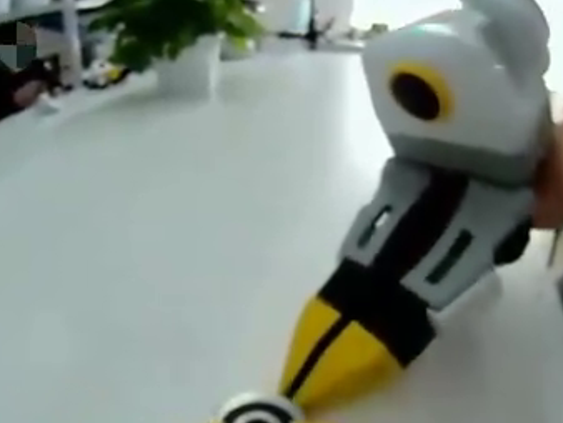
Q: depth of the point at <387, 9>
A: about 166.4 inches
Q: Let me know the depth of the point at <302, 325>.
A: about 5.8 inches
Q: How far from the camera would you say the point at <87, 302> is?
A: about 7.6 inches
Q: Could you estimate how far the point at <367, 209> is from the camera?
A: about 6.5 inches
